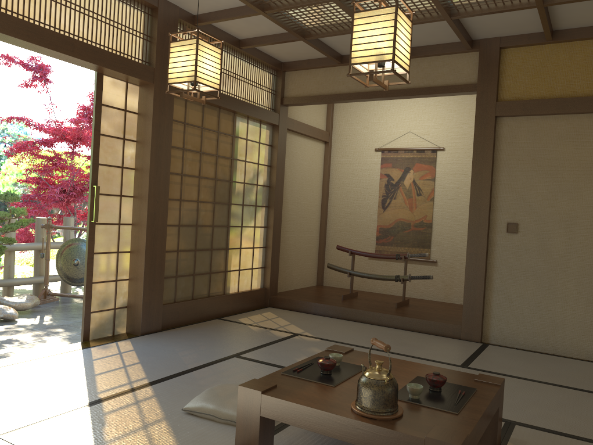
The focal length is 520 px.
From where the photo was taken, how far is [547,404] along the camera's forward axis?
3381mm

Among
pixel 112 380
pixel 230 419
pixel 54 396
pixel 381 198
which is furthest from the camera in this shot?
pixel 381 198

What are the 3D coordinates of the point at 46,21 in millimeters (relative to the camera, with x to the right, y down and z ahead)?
(-1814, -1458, 3732)

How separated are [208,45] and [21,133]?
826cm

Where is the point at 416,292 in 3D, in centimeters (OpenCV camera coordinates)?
(160, 93, 684)

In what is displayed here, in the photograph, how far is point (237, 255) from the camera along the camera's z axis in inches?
231

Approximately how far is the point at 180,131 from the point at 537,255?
361cm

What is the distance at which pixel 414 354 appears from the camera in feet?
14.6

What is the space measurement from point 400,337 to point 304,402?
3.04 m

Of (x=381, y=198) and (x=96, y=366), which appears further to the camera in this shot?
(x=381, y=198)

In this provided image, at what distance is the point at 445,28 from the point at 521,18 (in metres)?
0.66

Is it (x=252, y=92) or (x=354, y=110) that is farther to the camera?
(x=354, y=110)

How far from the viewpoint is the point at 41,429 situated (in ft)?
8.46

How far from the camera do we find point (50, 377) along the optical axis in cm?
334

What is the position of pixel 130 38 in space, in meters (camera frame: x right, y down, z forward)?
(-1.42, -1.57, 4.39)

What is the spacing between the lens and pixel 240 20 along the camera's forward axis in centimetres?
497

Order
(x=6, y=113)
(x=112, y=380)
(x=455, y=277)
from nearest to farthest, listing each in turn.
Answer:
(x=112, y=380), (x=455, y=277), (x=6, y=113)

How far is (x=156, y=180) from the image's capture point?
4619 millimetres

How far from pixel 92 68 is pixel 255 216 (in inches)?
102

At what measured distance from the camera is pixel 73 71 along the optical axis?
10302 millimetres

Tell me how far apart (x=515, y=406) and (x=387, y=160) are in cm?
427

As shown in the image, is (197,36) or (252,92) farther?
(252,92)

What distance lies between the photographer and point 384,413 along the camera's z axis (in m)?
2.09
